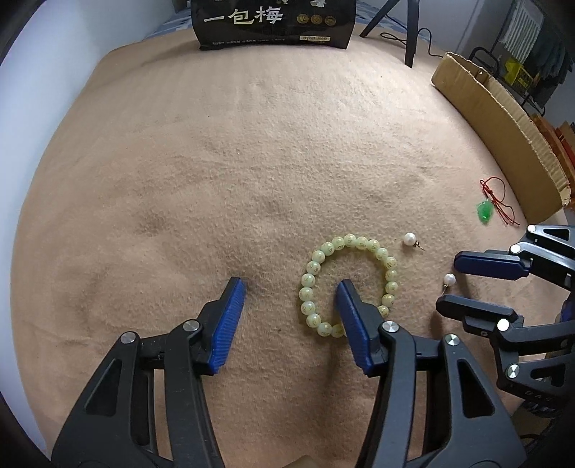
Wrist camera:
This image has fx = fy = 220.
- camera to pixel 346,169 longer than camera to pixel 229,323? Return JSON.
- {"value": true}
- The pearl stud earring at 449,279 — depth, in m? Return JSON.
- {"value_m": 0.12}
- Find the distance between the tan blanket at 251,162 and the camera. (Unit: m) Return JSON.
- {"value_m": 0.15}
- Please tell me the depth of pixel 408,305 as seen from the camera. (Unit: m) Return JSON.
- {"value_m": 0.12}
